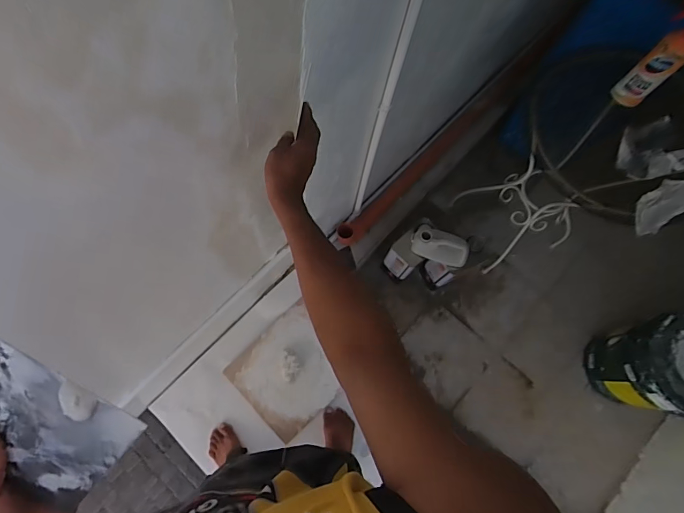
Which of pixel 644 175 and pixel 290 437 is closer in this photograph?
pixel 644 175

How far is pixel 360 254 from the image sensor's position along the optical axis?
1.529 m

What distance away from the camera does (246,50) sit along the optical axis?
48.5 centimetres

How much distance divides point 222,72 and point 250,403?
44.57 inches

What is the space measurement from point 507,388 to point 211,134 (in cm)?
137.6

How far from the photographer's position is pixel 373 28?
0.690m

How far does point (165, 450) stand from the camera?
125.7 centimetres

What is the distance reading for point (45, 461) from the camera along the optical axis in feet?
1.061

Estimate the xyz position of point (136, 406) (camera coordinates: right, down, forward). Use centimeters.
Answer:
(-66.3, 48.4, 125.1)

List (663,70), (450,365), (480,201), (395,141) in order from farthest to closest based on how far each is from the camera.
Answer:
1. (480,201)
2. (450,365)
3. (395,141)
4. (663,70)

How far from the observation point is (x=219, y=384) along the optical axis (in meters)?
1.338

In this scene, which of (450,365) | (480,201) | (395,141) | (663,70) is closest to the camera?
(663,70)

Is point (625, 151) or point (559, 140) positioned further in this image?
point (559, 140)

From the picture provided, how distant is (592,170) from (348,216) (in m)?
0.742

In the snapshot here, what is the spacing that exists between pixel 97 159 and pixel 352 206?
1.071 m

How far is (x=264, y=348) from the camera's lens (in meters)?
1.393

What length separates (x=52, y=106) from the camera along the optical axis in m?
0.351

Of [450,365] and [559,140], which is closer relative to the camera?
[559,140]

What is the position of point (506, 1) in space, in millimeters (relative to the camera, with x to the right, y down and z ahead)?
(437, -685, 1189)

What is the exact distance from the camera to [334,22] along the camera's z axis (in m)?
0.583

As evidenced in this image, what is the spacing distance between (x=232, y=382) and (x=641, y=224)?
1.218 meters

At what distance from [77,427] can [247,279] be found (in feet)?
2.789

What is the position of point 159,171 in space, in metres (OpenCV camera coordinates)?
(-0.233, -0.108, 0.511)
